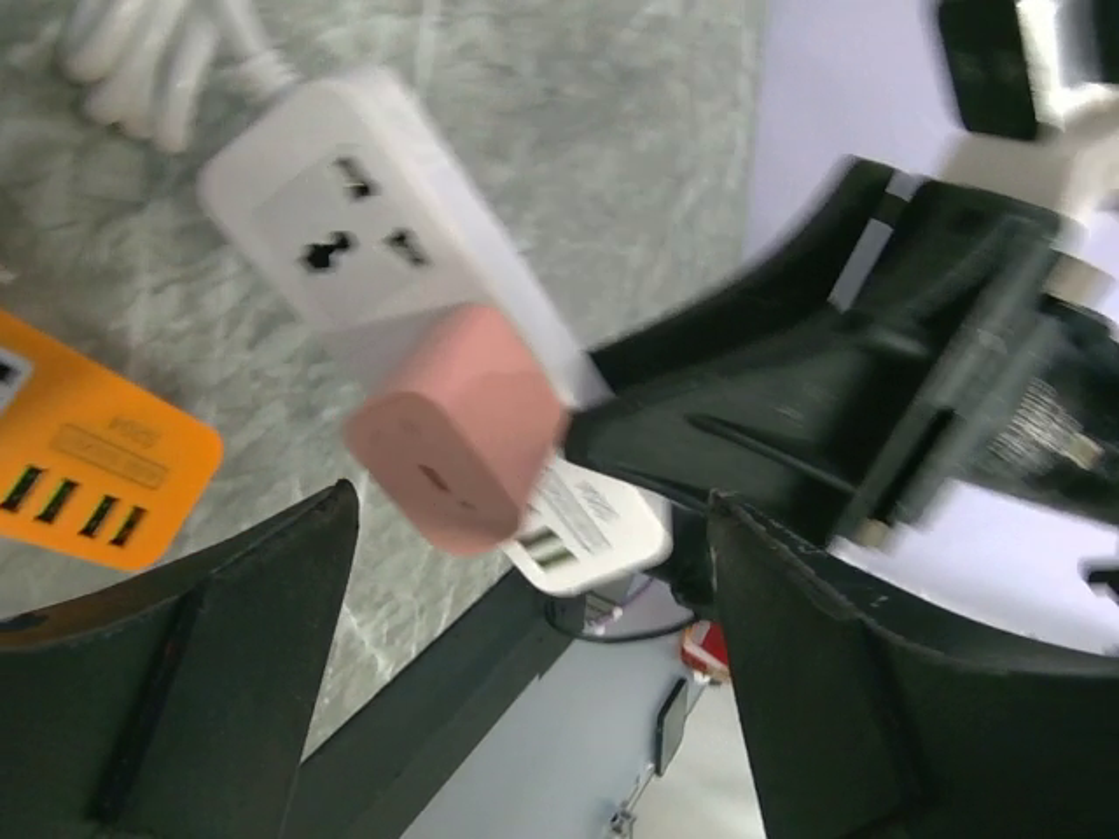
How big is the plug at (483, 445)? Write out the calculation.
Actual size ~ 3.8 cm
Edge pixels: (403, 365), (531, 493)
Size in the image = sqrt((531 - 403)**2 + (493 - 365)**2) = 181 px
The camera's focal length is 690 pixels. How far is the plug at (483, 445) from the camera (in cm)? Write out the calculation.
Distance from the camera = focal length * actual size / size in the image = 690 * 3.8 / 181 = 14.5 cm
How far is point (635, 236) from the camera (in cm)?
47.8
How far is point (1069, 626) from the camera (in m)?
0.69
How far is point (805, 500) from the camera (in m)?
0.19
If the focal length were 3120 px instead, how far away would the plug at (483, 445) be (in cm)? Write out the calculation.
Distance from the camera = focal length * actual size / size in the image = 3120 * 3.8 / 181 = 65.5 cm
